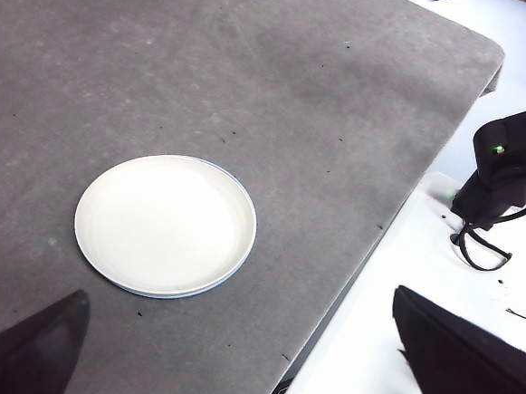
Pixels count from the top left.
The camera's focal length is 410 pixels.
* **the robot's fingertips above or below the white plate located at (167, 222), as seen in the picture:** below
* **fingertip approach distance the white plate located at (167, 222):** 14 inches
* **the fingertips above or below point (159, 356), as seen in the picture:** above
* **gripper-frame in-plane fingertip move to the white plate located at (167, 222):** left by 4 inches and down by 5 inches
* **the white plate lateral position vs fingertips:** left by 4 inches
